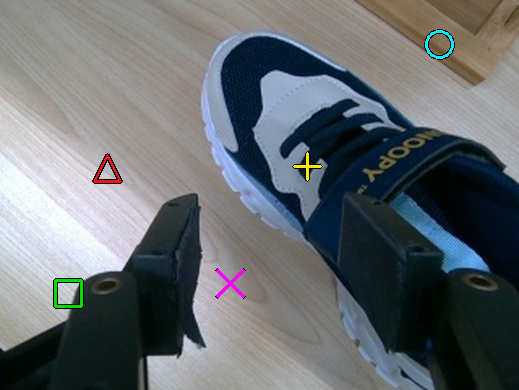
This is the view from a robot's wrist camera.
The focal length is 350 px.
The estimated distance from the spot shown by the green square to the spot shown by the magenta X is 95 mm.
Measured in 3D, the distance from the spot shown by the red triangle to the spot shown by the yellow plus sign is 128 mm.
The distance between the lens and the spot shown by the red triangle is 211 mm.
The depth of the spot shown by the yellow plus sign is 151 mm.
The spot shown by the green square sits 201 mm from the camera.
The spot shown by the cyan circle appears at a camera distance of 224 mm.
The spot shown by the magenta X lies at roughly 206 mm from the camera.
